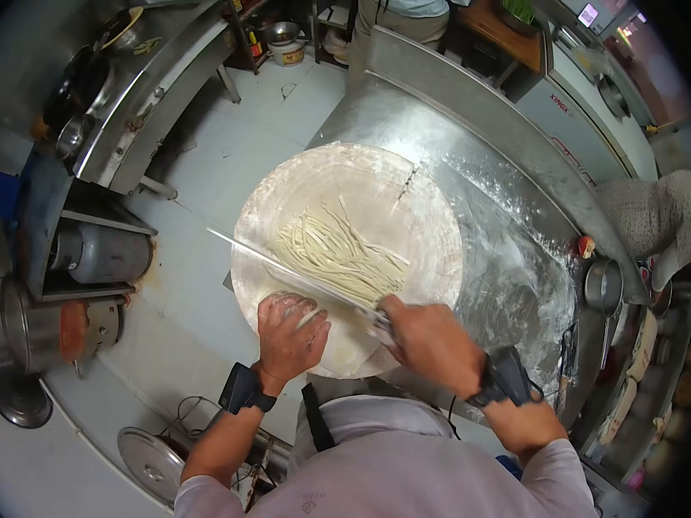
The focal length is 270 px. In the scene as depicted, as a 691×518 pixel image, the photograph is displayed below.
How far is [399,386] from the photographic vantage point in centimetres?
50.6

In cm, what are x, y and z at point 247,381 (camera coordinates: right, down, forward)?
(-12.8, 16.3, 30.9)

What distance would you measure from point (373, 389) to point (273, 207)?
0.406 metres

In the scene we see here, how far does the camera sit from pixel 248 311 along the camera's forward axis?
1.297ft

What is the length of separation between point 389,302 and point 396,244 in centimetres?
15.9

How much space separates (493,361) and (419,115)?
534 mm

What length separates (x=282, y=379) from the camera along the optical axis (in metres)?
0.351

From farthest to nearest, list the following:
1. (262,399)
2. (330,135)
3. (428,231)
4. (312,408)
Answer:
1. (330,135)
2. (312,408)
3. (428,231)
4. (262,399)

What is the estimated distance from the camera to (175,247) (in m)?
1.253

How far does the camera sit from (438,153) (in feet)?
1.752

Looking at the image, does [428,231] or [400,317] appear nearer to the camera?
[400,317]

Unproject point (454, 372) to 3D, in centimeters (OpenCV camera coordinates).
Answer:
(11.8, 11.8, 24.6)

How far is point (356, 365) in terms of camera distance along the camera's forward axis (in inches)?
15.15

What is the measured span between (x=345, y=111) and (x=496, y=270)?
486mm

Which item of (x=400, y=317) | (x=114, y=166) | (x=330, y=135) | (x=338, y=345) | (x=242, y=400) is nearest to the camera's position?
(x=400, y=317)

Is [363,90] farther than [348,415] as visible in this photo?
Yes

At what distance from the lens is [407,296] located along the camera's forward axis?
413 mm

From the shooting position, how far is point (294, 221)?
0.395 m

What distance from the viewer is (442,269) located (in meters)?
0.414

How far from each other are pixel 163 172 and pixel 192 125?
33.9cm

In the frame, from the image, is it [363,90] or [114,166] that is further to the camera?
[114,166]

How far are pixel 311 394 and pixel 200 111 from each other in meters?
1.656

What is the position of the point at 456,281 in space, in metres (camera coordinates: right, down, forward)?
(0.185, 0.036, 0.415)
